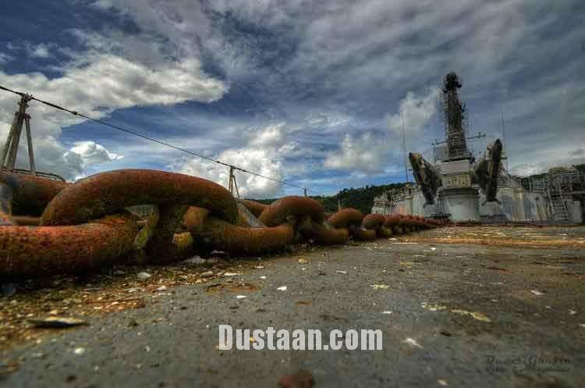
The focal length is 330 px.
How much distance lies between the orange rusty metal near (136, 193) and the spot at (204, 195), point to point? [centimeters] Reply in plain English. About 14 cm apart.
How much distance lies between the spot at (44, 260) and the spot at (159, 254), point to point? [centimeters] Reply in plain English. About 22 cm apart.
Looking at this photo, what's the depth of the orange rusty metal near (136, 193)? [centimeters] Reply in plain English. About 67 cm from the camera.
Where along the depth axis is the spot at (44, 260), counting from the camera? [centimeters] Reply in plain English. 58 cm.
